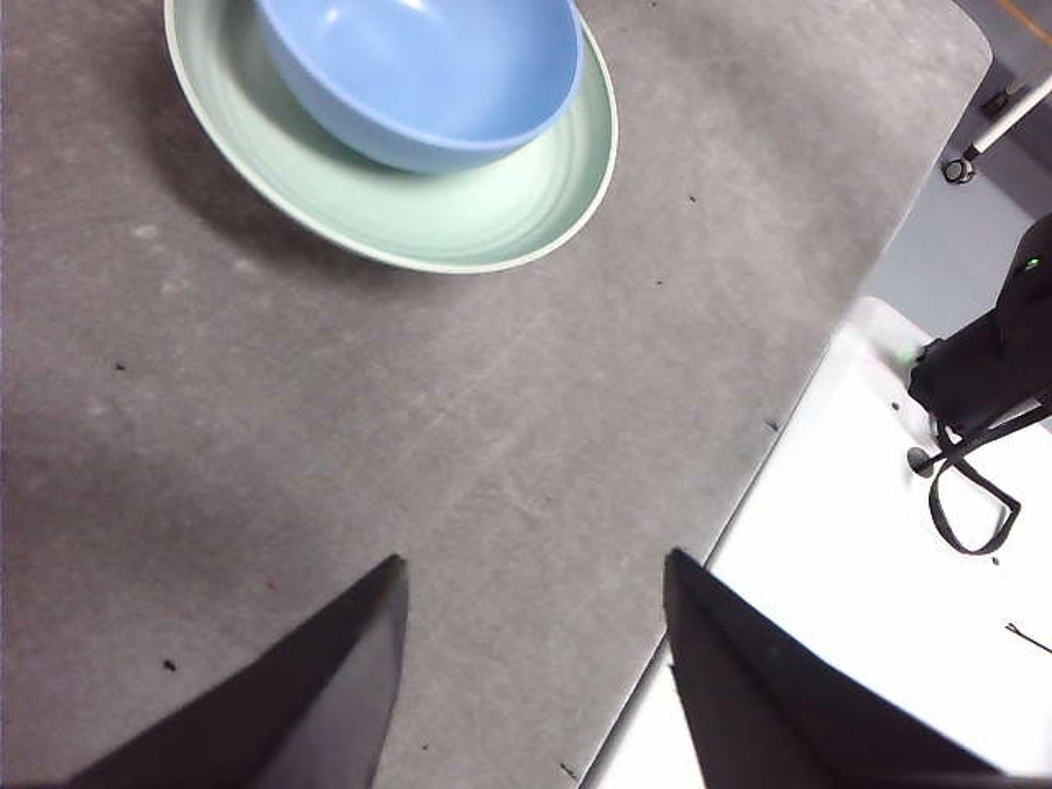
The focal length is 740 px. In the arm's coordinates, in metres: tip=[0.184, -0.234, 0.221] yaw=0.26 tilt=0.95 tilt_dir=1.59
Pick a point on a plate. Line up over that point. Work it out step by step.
Plate: pixel (446, 204)
Where the gripper would land: (379, 735)
Gap right in the image ~ 0.004 m
Gap up in the image ~ 0.261 m
Image right, in the arm's axes = (cos(yaw), sin(yaw)) = (cos(0.26), sin(0.26)) = (0.966, 0.257)
Image up, in the arm's axes = (-sin(yaw), cos(yaw)) = (-0.257, 0.966)
Move = gap right * image right + gap up * image up = 0.004 * (0.966, 0.257) + 0.261 * (-0.257, 0.966) = (-0.063, 0.253) m
Goal = tip + move = (0.184, -0.234) + (-0.063, 0.253) = (0.121, 0.019) m
Length of the move = sqrt((-0.063)**2 + 0.253**2) = 0.261 m
Lined up before the move (within 0.02 m)? 0.261 >= 0.02, so no
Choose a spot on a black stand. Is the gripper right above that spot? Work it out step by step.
Black stand: pixel (987, 370)
Where the gripper would land: (379, 735)
Gap right in the image ~ 0.321 m
Gap up in the image ~ 0.200 m
Image right, in the arm's axes = (cos(yaw), sin(yaw)) = (cos(0.26), sin(0.26)) = (0.966, 0.257)
Image up, in the arm's axes = (-sin(yaw), cos(yaw)) = (-0.257, 0.966)
Move = gap right * image right + gap up * image up = 0.321 * (0.966, 0.257) + 0.200 * (-0.257, 0.966) = (0.259, 0.276) m
Goal = tip + move = (0.184, -0.234) + (0.259, 0.276) = (0.443, 0.042) m
Length of the move = sqrt(0.259**2 + 0.276**2) = 0.378 m
Lined up (within 0.02 m)? 0.378 >= 0.02, so no
